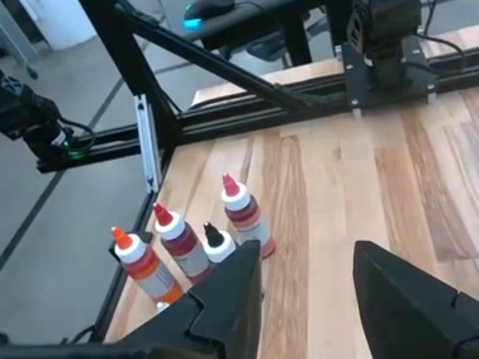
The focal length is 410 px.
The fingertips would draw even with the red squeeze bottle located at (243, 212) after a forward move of 29.3 centimeters.
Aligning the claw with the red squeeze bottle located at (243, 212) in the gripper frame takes 3.6 centimeters left and 12.0 centimeters down.
